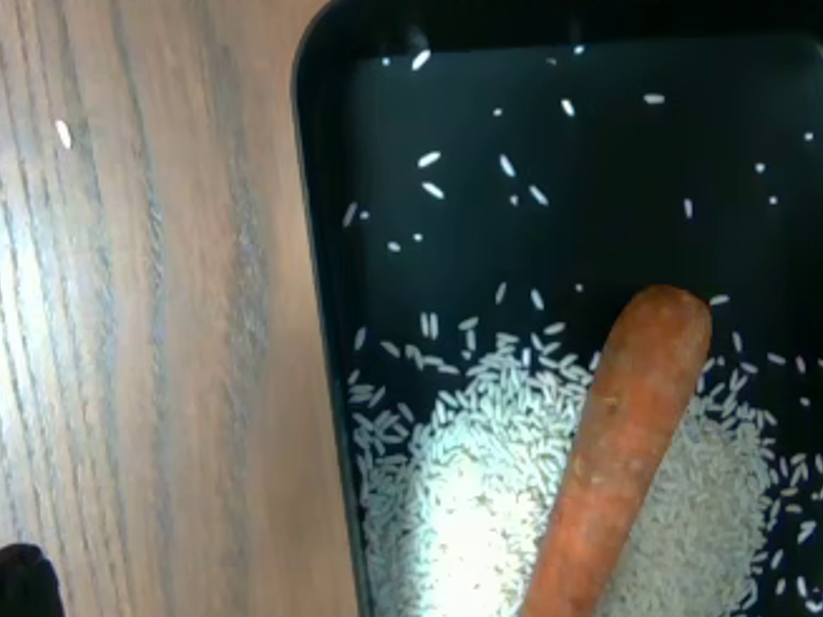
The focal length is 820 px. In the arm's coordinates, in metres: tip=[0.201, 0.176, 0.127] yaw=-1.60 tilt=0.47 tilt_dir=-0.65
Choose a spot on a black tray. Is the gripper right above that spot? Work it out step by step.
Black tray: pixel (801, 59)
Where the gripper would land: (291, 376)
Offset right in the image ≈ 0.157 m
Offset up in the image ≈ 0.096 m
Image right, in the arm's axes = (cos(yaw), sin(yaw)) = (cos(-1.60), sin(-1.60)) = (-0.029, -1.000)
Image up, in the arm's axes = (-sin(yaw), cos(yaw)) = (1.000, -0.029)
Move = offset right × image right + offset up × image up = 0.157 × (-0.029, -1.000) + 0.096 × (1.000, -0.029) = (0.091, -0.160) m
Target = tip + move = (0.201, 0.176) + (0.091, -0.160) = (0.292, 0.016) m
Distance to move = √(0.091² + (-0.160)²) = 0.184 m
Lined up (within 0.02 m)? 0.184 ≥ 0.02, so no
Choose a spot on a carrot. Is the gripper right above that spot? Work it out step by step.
Carrot: pixel (658, 346)
Where the gripper would land: (291, 376)
Offset right in the image ≈ 0.095 m
Offset up in the image ≈ 0.010 m
Image right, in the arm's axes = (cos(yaw), sin(yaw)) = (cos(-1.60), sin(-1.60)) = (-0.029, -1.000)
Image up, in the arm's axes = (-sin(yaw), cos(yaw)) = (1.000, -0.029)
Move = offset right × image right + offset up × image up = 0.095 × (-0.029, -1.000) + 0.010 × (1.000, -0.029) = (0.007, -0.095) m
Target = tip + move = (0.201, 0.176) + (0.007, -0.095) = (0.208, 0.081) m
Distance to move = √(0.007² + (-0.095)²) = 0.095 m
Lined up (within 0.02 m)? 0.095 ≥ 0.02, so no
